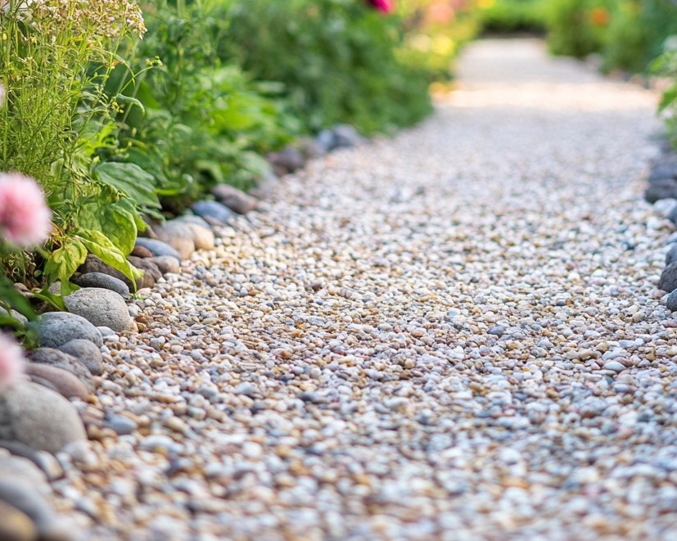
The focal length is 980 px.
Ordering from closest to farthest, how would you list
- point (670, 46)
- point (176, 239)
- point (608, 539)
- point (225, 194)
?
point (608, 539), point (176, 239), point (225, 194), point (670, 46)

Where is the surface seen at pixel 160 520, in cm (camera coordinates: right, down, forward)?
(-31, 43, 174)

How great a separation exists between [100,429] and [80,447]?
0.12 meters

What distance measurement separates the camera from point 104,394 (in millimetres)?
2248

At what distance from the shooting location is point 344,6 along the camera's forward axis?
5.79 meters

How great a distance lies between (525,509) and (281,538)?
0.45 metres

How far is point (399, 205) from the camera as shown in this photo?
412cm

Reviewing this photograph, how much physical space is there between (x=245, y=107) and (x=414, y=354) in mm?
2089

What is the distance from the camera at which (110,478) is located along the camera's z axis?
1.90 metres

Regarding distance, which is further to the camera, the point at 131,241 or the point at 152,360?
the point at 131,241

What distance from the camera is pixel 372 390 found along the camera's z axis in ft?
7.64

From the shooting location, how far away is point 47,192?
2.62m

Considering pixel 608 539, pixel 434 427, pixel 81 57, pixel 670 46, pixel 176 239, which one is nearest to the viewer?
pixel 608 539

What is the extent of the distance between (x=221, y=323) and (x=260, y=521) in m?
1.04

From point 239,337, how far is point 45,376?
61 cm

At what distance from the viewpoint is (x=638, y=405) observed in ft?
7.26

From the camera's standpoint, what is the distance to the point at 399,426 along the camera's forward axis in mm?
2147

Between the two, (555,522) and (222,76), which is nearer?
(555,522)

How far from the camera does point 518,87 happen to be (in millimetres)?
8606

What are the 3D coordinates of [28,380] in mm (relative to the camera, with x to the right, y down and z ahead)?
(-637, 226, 2080)

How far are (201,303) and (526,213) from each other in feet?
5.33

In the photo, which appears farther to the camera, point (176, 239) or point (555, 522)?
point (176, 239)

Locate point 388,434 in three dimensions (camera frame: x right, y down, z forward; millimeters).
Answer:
(107, 347, 2106)
